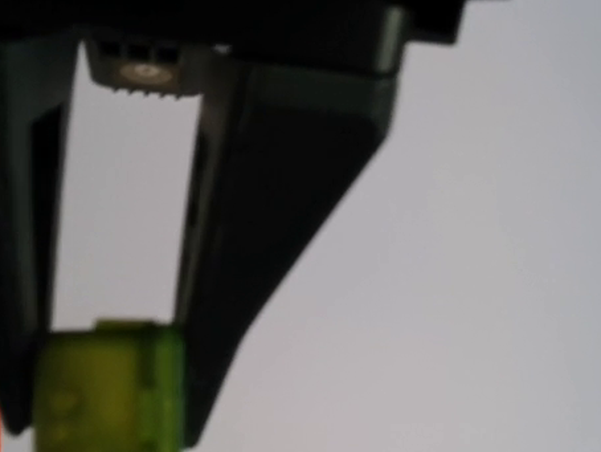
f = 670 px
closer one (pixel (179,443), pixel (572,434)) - Pixel (179,443).
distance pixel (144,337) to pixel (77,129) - 630 mm.
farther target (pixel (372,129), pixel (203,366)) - Pixel (203,366).
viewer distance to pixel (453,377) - 722 mm.
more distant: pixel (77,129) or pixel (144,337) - Pixel (77,129).
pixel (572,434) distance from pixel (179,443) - 754 mm.
